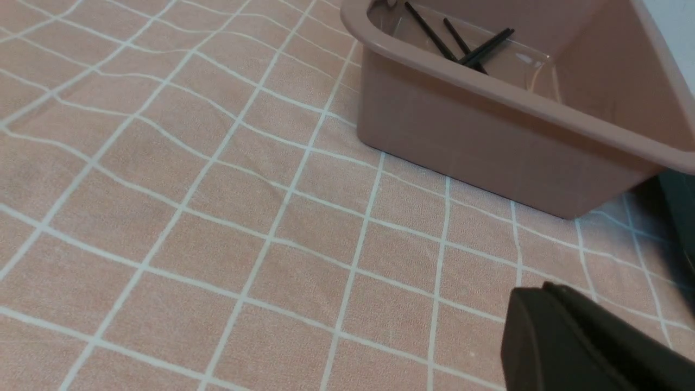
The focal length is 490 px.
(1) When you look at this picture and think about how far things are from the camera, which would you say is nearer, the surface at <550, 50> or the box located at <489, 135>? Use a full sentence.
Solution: The surface at <550, 50> and the box located at <489, 135> differ in depth, and the closer of them is the box located at <489, 135>.
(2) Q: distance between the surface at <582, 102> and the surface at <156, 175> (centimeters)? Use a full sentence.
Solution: The surface at <582, 102> and the surface at <156, 175> are 34.5cm apart.
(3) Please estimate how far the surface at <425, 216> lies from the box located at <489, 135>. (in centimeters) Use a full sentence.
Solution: distance from the surface at <425, 216> to the box located at <489, 135> is roughly 6.1cm
